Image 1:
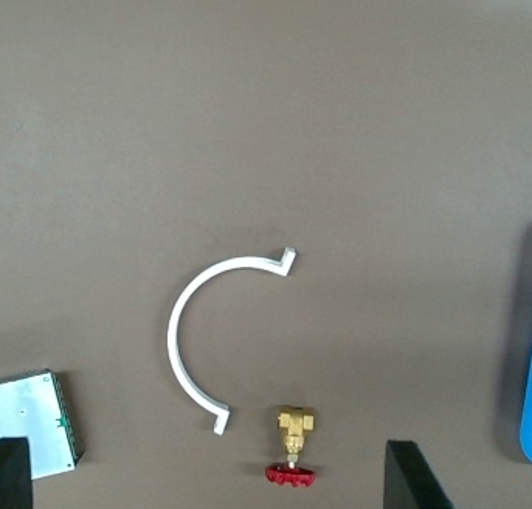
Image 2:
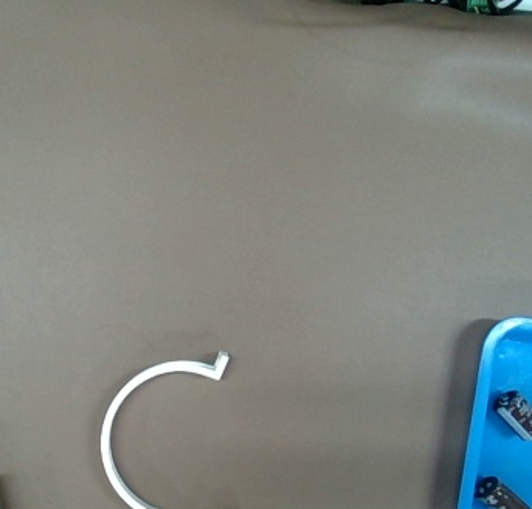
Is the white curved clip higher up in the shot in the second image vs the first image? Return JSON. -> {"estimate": "no"}
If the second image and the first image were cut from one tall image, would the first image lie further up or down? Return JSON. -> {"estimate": "down"}
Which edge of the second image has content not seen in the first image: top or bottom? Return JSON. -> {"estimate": "top"}
